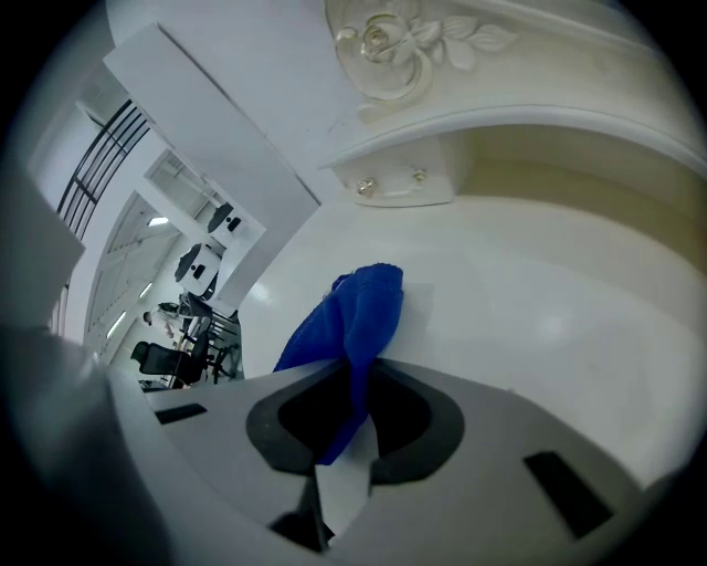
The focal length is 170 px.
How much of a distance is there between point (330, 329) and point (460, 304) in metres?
0.092

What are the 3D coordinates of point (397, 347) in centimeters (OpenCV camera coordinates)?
(3.0, 5.0, 11.7)

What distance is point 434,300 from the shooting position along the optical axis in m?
0.120

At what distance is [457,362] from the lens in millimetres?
90

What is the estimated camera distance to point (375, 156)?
0.155 metres

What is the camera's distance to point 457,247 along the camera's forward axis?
132mm

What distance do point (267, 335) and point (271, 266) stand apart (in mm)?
173

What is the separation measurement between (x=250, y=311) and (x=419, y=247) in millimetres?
307

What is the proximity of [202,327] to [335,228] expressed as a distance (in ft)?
8.531

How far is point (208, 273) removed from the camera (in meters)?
1.586

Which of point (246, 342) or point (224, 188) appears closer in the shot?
point (246, 342)

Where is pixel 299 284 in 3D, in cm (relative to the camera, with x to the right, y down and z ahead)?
(-8.2, 0.6, 23.5)

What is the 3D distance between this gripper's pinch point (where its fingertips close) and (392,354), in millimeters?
35

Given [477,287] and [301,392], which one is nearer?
[301,392]

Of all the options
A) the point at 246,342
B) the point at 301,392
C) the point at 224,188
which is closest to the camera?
the point at 301,392

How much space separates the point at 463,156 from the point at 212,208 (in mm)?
2979

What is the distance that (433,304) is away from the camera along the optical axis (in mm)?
119

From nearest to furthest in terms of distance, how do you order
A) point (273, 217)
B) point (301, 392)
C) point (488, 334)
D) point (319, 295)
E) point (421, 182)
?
point (301, 392), point (488, 334), point (421, 182), point (319, 295), point (273, 217)

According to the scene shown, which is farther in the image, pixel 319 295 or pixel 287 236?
pixel 287 236

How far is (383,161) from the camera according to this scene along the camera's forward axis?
0.155m

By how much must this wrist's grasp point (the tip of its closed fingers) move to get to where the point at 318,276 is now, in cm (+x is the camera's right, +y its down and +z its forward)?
(-4.3, -5.8, 11.3)

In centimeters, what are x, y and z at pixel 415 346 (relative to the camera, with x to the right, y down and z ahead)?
(4.2, 4.7, 11.0)

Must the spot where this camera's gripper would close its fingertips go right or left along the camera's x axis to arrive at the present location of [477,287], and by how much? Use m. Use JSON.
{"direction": "right", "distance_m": 0.096}

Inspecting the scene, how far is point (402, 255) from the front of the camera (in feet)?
0.526

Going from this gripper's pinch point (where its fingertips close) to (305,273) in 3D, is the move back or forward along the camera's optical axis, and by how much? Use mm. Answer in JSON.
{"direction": "forward", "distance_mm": 137}

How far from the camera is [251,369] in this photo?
192mm

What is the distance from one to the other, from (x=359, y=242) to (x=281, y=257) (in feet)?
0.676
